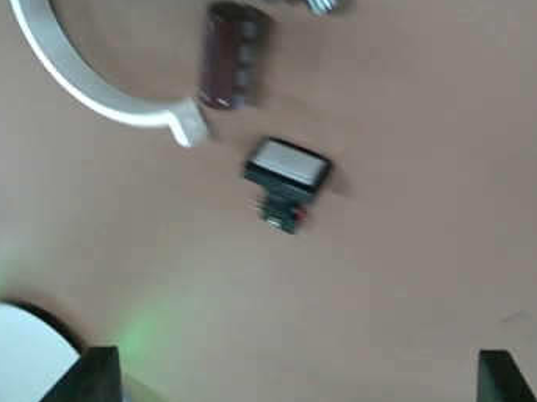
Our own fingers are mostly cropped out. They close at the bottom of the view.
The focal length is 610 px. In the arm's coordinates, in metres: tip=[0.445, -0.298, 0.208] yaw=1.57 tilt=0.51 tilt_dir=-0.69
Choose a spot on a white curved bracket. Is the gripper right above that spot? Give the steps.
White curved bracket: pixel (49, 41)
Spot straight below the gripper: (444, 97)
Gap right in the picture ~ -0.268 m
Gap up in the picture ~ 0.016 m
Picture right, in the arm's axes = (cos(yaw), sin(yaw)) = (cos(1.57), sin(1.57)) = (0.001, 1.000)
Picture up, in the arm's axes = (-sin(yaw), cos(yaw)) = (-1.000, 0.001)
Move = gap right * picture right + gap up * picture up = -0.268 * (0.001, 1.000) + 0.016 * (-1.000, 0.001) = (-0.016, -0.268) m
New position = tip + move = (0.445, -0.298) + (-0.016, -0.268) = (0.429, -0.566) m
Length of the move = sqrt((-0.016)**2 + (-0.268)**2) = 0.268 m
Lined up (within 0.02 m)? 0.268 >= 0.02, so no
